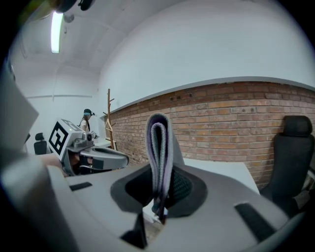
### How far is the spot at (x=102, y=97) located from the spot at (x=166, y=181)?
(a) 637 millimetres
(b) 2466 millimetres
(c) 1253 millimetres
(b) 2466 millimetres

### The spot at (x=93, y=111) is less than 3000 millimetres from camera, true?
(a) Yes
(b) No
(a) Yes

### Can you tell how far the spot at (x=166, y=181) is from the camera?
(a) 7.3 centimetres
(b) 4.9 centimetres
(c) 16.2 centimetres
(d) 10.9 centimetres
(a) 7.3 centimetres

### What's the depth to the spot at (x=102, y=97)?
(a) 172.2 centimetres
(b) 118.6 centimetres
(a) 172.2 centimetres

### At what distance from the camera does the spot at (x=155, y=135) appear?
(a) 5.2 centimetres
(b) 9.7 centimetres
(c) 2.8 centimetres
(b) 9.7 centimetres

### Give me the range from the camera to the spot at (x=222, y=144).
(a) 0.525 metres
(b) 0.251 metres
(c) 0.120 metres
(a) 0.525 metres

